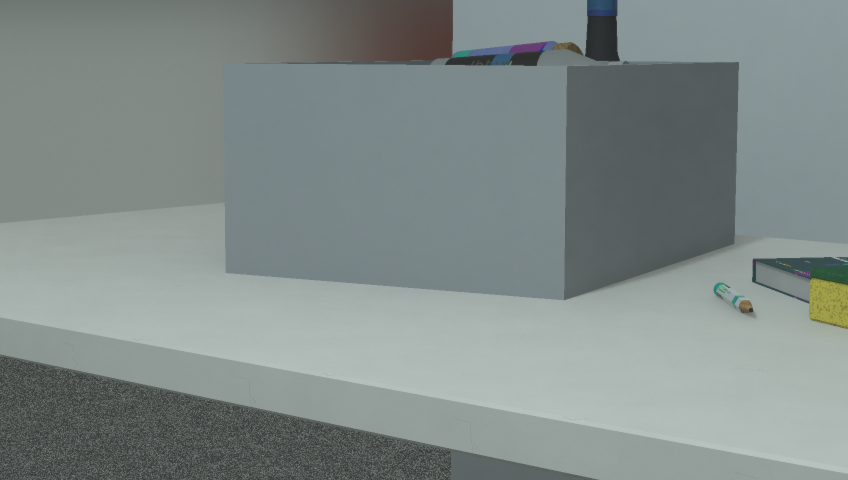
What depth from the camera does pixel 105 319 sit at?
1.126 m

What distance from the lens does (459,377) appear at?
93.2 centimetres

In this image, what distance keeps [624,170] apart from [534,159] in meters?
0.119

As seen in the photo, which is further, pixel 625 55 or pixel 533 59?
pixel 625 55

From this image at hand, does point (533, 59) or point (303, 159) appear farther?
point (533, 59)

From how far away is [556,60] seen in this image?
1399 mm

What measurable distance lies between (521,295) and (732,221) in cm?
39.4

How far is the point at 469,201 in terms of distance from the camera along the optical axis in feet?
4.082

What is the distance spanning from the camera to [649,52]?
2.066 m

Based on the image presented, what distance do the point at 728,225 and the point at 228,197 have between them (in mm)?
484

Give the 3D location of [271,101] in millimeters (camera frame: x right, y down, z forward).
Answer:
(-121, -110, 1319)

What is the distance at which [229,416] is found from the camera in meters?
4.609

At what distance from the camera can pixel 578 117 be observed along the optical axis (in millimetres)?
1220

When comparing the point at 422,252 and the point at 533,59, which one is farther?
the point at 533,59

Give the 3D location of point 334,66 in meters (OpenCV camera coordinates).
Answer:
(-0.069, -0.134, 1.288)

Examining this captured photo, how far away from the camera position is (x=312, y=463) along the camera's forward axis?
4093 millimetres

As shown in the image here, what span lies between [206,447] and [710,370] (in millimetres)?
3408
